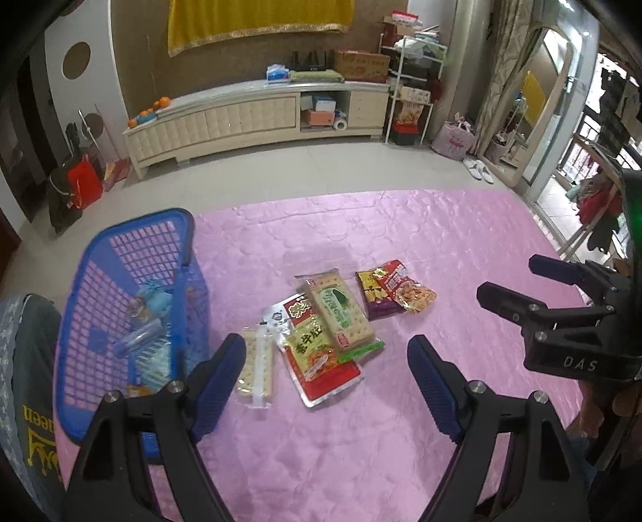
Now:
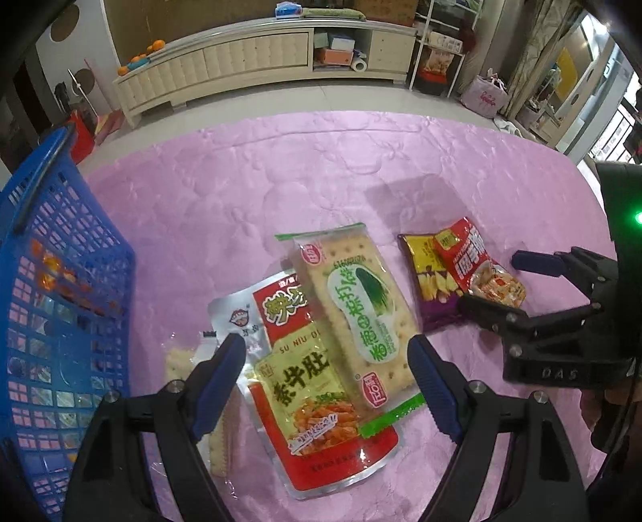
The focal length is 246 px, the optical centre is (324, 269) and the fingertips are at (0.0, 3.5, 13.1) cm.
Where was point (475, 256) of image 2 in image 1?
[398, 279]
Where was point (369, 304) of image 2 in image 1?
[339, 304]
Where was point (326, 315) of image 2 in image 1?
[320, 310]
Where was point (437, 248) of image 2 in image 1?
[375, 277]
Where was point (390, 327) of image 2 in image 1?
[350, 314]
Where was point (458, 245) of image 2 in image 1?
[387, 274]
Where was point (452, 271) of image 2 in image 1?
[384, 287]
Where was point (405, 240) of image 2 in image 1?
[359, 275]
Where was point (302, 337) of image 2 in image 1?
[309, 321]
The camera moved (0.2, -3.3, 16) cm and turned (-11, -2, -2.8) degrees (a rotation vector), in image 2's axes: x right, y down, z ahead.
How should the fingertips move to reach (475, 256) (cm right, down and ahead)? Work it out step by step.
In image 1: (398, 279)
Lens distortion: too large to triangulate
Estimated depth ≈ 15.6 cm
Right of the camera ≈ 11.1 cm
Down from the camera ≈ -0.9 cm
Offset = (right, down, depth) - fingertips = (11.1, -0.9, 15.6) - (0.0, 3.5, 13.1) = (11.1, -4.4, 2.5) cm
Is that point where the fingertips would close? no
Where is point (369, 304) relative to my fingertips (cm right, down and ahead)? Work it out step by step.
In image 1: (339, 304)
Lens distortion: small
Corrected for the turn = (339, 304) rotated by (11, 2, 2.8) degrees = (347, 257)
Parallax in y = 257 - 304 = -47 px
Pixels from centre = 257 - 269 = -12 px
Depth = (focal length · move down - pixels from centre · move ahead) / parallax = (246 · (-3.3) - (-12) · 16) / (-47) = (-811.8 - (-192)) / (-47) = -619.8 / (-47) = 13.2 cm
Right of the camera = (x - centre x) · depth / focal length = (369 - 324) · 13.2 / 246 = 2.4 cm
Down from the camera = (y - centre y) · depth / focal length = (304 - 269) · 13.2 / 246 = 1.9 cm
Offset = (right, down, depth) - fingertips = (2.4, 1.9, 13.2) - (0.0, 3.5, 13.1) = (2.4, -1.6, 0.1) cm
Is that point where the fingertips would close? maybe
